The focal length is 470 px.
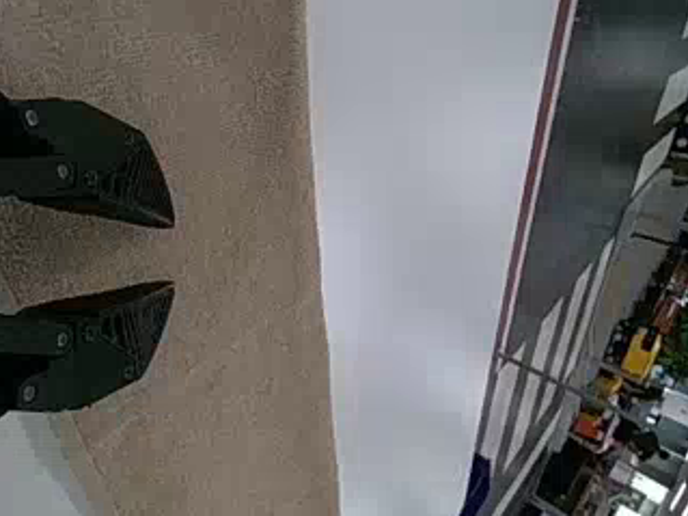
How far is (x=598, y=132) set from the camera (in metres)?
4.01

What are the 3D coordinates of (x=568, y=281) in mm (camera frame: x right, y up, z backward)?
(2366, -250, -4980)

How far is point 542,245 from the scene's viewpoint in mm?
3806

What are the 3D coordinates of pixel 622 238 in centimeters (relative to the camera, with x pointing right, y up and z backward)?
(375.3, 26.4, -636.3)

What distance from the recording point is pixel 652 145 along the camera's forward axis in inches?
241.71

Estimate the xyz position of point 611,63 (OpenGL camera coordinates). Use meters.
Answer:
(2.065, 1.504, -3.622)

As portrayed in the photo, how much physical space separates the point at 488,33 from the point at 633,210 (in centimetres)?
709.5

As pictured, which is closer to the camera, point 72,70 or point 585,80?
point 72,70

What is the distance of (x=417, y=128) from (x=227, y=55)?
7.54 inches

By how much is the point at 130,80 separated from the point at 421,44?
0.753ft

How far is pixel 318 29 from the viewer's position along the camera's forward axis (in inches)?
11.23

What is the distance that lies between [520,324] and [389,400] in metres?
3.87

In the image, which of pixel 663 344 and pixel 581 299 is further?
pixel 663 344

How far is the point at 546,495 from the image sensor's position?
8.50 meters

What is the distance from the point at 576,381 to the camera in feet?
24.84

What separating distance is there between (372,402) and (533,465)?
26.816 ft

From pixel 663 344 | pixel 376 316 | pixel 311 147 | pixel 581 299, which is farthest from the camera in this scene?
pixel 663 344

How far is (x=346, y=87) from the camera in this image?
32.0cm

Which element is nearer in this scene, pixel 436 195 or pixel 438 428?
pixel 436 195

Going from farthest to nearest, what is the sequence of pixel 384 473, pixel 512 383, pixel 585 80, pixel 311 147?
pixel 512 383 > pixel 585 80 > pixel 384 473 > pixel 311 147

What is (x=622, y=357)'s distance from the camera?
895.7 cm

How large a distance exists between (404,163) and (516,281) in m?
3.44

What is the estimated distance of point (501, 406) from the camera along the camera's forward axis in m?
4.54
